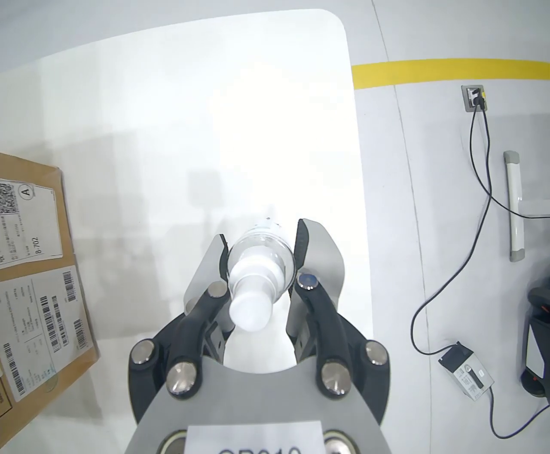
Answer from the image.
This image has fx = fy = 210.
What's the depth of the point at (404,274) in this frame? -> It's roughly 85.4 centimeters from the lens.
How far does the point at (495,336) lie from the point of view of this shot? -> The camera is 88.3 centimeters from the point at (495,336).
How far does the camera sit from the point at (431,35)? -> About 83.8 centimeters.
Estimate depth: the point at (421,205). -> 85.3 centimeters.
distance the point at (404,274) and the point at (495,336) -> About 57.7 centimeters.
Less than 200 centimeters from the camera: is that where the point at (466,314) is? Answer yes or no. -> yes
